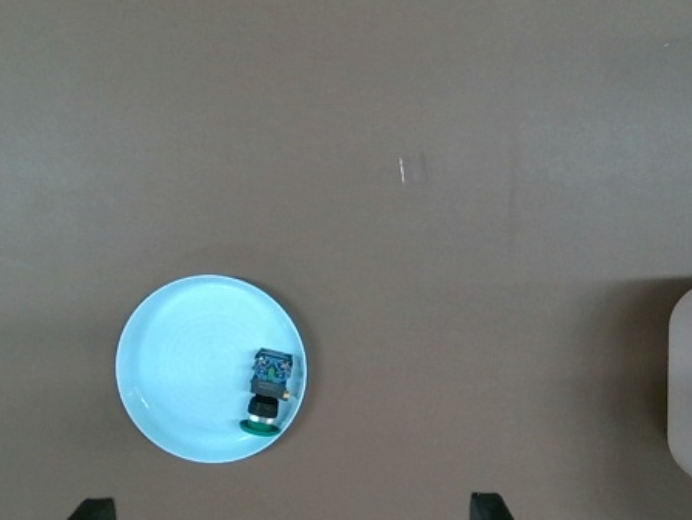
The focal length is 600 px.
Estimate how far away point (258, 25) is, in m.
0.562
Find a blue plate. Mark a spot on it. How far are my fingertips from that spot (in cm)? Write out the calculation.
Where the fingertips would meet: pixel (297, 505), depth: about 16.4 cm
Blue plate: pixel (194, 335), depth: about 58.7 cm
Ahead = object depth - fingertip depth = 58.7 - 16.4 = 42.3 cm
Right of the fingertips: about -12.7 cm
Down from the fingertips: about -0.7 cm
Distance = sqrt(ahead^2 + right^2 + down^2) = sqrt(42.3^2 + (-12.7)^2 + (-0.7)^2) = 44.2 cm
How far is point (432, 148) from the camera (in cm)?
56.9
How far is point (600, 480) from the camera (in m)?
0.596
